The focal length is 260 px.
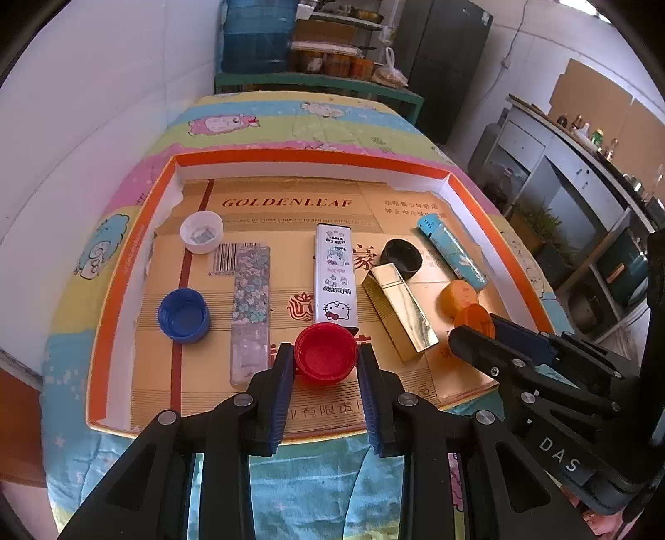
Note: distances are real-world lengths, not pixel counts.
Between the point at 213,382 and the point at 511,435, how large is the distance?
5.29 inches

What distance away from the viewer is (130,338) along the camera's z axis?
11.7 centimetres

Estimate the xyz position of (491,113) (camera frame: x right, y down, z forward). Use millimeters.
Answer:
(1332, -1399, 1423)

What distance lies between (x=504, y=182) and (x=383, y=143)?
1319 millimetres

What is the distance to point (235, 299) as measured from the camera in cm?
12.7

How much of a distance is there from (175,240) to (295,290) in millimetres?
97

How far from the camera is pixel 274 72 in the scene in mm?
671

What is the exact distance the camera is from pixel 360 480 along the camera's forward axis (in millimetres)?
103

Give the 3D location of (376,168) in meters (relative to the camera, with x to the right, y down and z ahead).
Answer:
(0.050, -0.122, 0.245)

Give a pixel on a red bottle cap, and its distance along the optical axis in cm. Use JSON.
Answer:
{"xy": [325, 352], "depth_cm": 12.7}

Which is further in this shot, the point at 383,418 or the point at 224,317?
the point at 224,317

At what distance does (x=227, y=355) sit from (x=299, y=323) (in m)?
0.046

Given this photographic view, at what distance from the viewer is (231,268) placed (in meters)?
0.158

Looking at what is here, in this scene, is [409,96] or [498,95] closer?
[409,96]

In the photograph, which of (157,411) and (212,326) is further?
(212,326)

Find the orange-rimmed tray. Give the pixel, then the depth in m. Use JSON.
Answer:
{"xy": [109, 291], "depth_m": 0.103}

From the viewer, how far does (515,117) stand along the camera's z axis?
0.870 metres

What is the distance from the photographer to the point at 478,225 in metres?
0.225

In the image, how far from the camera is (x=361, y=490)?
10.0 centimetres
